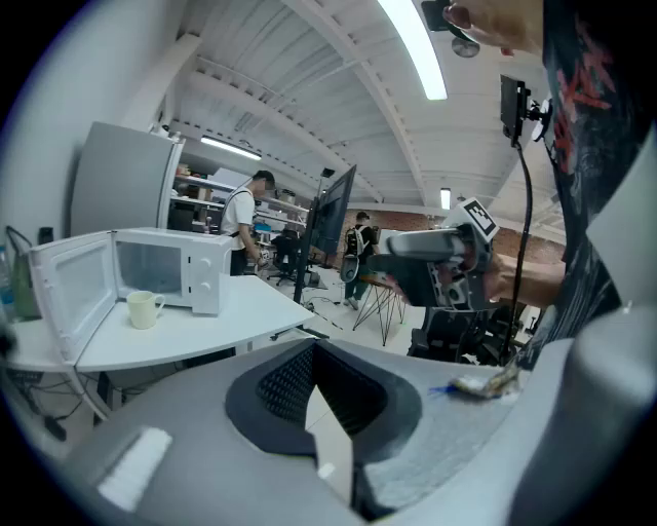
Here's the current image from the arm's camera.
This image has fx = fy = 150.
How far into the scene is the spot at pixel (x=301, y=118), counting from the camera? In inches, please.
79.1 inches

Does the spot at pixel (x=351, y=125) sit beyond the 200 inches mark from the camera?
No

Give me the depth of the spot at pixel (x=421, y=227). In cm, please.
440.0 centimetres

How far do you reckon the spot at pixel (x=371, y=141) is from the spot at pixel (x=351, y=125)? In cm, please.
47.9 centimetres

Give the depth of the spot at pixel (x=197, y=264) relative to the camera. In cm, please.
39.8 centimetres

